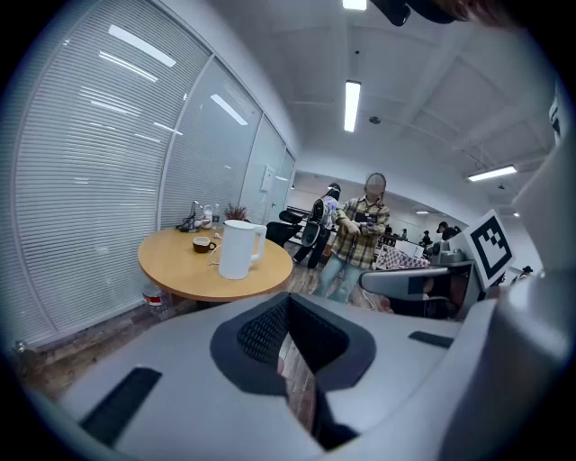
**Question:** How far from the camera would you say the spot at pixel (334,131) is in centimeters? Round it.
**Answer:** 312 cm

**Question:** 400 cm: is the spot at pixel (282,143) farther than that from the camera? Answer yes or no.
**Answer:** no

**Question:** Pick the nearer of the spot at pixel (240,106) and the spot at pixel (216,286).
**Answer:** the spot at pixel (216,286)

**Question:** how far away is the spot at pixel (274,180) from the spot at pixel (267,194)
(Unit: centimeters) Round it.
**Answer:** 34 cm

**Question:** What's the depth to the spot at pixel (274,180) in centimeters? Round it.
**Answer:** 265 cm

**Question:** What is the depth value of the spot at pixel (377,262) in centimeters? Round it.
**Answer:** 283 cm

